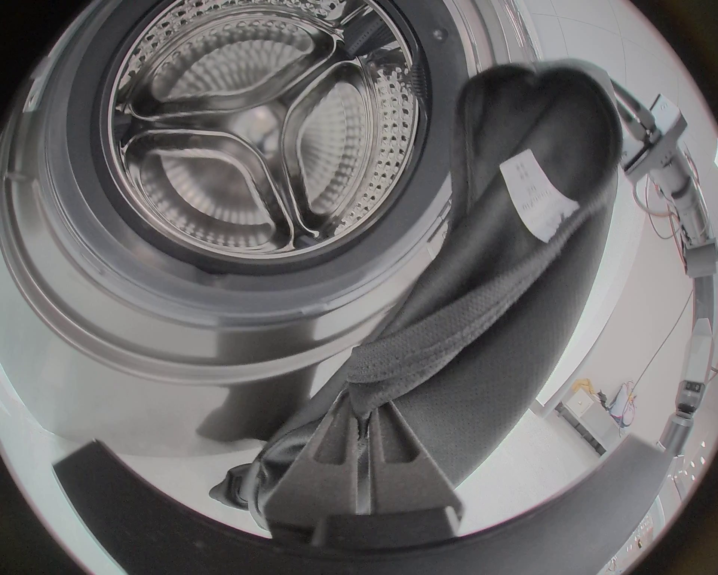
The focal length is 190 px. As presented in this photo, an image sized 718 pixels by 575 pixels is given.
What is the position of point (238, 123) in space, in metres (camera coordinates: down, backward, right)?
(-0.266, -0.224, -0.196)

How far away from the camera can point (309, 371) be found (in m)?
0.191

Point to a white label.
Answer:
(539,195)

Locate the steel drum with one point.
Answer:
(248, 142)

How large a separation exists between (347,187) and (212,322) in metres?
0.400

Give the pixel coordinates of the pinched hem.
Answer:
(418, 352)

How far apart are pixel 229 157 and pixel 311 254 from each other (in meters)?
0.259

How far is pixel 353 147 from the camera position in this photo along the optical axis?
38.3 cm

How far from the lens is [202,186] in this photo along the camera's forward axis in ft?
0.865

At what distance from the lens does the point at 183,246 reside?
122 mm

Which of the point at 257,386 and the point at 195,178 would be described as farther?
the point at 195,178

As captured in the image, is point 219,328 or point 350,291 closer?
point 219,328

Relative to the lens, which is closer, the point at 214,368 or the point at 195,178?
the point at 214,368

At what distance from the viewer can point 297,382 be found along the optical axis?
0.187 metres

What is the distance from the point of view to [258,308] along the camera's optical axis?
12.7 cm

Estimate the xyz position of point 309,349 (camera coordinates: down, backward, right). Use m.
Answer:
(0.061, -0.182, -0.048)

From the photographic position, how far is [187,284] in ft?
0.304

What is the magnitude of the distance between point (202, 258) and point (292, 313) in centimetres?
9.2

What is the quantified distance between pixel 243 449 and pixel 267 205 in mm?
415

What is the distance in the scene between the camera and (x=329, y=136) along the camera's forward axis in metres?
0.342
